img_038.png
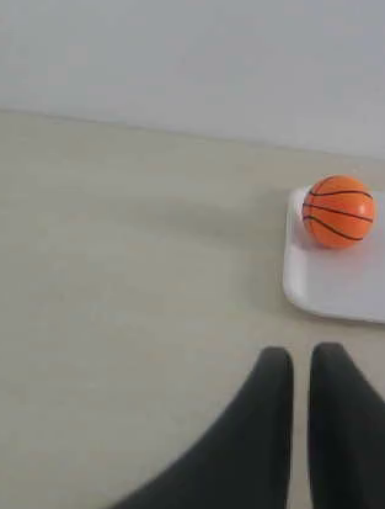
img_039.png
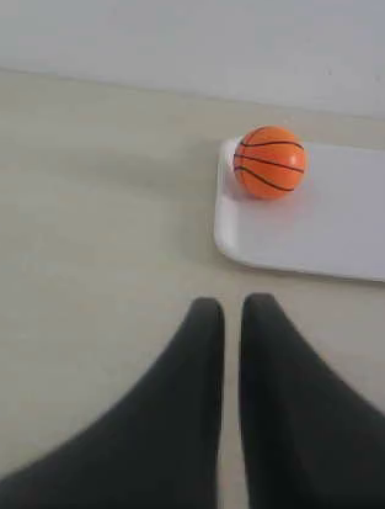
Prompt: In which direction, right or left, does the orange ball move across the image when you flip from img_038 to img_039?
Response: Left.

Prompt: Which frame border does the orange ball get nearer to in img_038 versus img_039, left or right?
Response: Right.

